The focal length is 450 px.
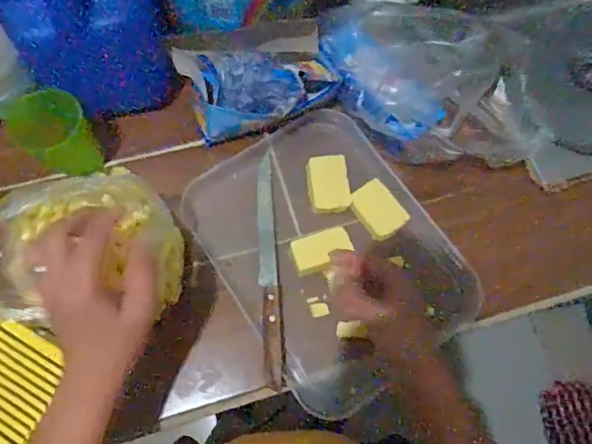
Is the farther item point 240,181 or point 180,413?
point 240,181

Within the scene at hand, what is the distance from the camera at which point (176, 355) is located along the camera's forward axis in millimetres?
482

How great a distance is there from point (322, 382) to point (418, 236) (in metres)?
0.196

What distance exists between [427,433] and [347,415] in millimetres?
78

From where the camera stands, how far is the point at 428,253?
518 mm

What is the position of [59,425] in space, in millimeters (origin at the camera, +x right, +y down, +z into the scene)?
(-174, 150, 331)

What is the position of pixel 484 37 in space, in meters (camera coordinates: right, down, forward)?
(0.233, -0.228, 0.556)

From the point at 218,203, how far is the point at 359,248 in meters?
0.172

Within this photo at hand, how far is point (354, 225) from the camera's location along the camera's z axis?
0.527 metres

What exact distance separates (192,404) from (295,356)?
0.117m

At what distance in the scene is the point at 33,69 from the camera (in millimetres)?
467

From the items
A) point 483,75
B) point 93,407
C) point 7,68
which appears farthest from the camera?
point 483,75

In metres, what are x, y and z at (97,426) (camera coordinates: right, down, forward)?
(-0.147, 0.152, 0.334)

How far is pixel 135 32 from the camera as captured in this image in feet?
1.624

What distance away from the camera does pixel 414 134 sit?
1.671 ft

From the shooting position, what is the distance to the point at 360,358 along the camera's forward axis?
0.472m

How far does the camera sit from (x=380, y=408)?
0.439 metres

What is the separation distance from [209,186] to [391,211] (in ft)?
0.707

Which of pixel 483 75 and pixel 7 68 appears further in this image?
pixel 483 75

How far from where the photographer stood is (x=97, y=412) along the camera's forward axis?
1.095ft

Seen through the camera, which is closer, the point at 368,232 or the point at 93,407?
the point at 93,407

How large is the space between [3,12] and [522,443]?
2.327 feet

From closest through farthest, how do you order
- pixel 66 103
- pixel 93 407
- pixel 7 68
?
pixel 93 407
pixel 7 68
pixel 66 103
